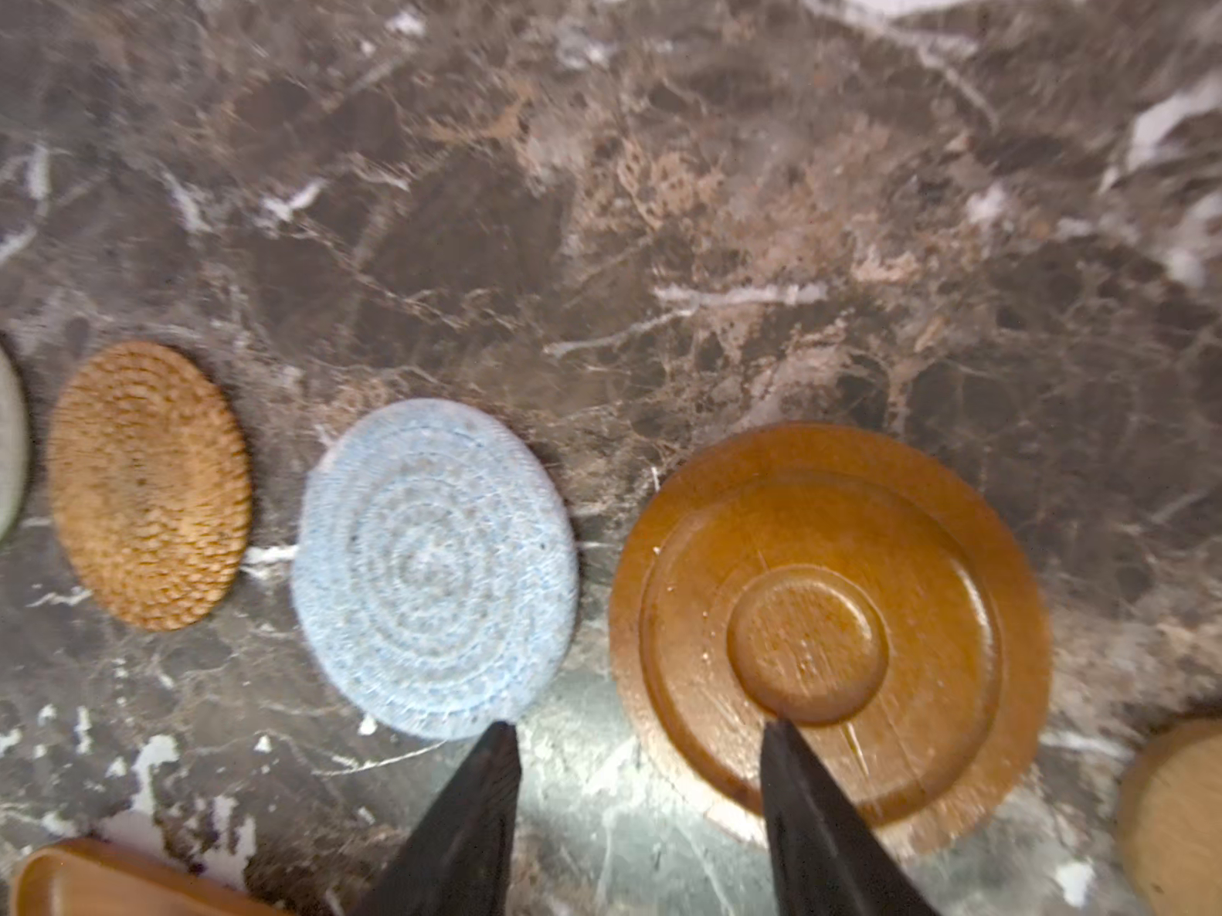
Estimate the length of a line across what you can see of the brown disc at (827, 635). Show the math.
Actual size: about 10.8 cm
Edges: (610, 614), (1048, 658)
Size in pixels = sqrt((1048 - 610)^2 + (658 - 614)^2) = 440 px
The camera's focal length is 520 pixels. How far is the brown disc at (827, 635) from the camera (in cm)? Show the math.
Distance = focal length * actual size / size in pixels = 520 * 10.8 / 440 = 12.8 cm
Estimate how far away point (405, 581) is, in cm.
17.3
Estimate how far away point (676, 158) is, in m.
0.147
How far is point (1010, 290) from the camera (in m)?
0.128
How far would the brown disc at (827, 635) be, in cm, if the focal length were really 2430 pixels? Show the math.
Distance = focal length * actual size / size in pixels = 2430 * 10.8 / 440 = 59.6 cm
